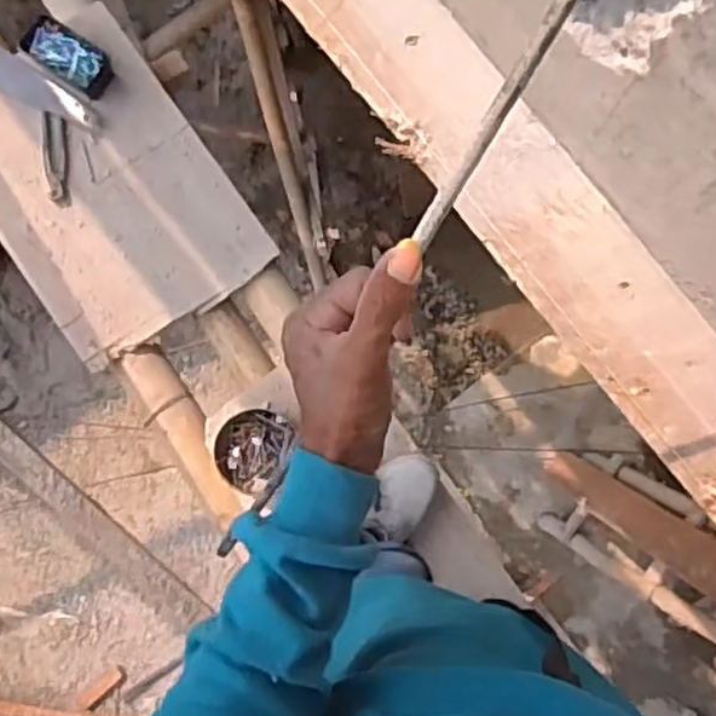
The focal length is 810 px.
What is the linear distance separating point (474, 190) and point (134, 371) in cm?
86.4

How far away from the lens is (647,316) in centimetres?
62.9

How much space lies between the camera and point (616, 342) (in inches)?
25.16

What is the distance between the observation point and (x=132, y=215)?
136.9 cm

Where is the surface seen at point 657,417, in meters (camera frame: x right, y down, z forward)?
(0.238, 0.046, 0.631)

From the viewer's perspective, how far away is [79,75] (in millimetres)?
1356

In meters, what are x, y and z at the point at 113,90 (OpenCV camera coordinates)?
(-0.410, -0.455, 1.369)

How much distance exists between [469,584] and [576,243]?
2.657 ft

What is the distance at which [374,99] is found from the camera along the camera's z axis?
67.4cm

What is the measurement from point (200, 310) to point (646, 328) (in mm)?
905

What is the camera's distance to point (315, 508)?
0.415 m

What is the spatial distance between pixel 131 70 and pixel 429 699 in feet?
3.956

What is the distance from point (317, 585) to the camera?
411mm

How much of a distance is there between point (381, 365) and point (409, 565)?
16.49 inches

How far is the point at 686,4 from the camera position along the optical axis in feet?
1.360

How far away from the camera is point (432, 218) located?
0.379m

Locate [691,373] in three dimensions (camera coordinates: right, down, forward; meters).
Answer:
(0.262, 0.010, 0.620)

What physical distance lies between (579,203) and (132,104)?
969 mm
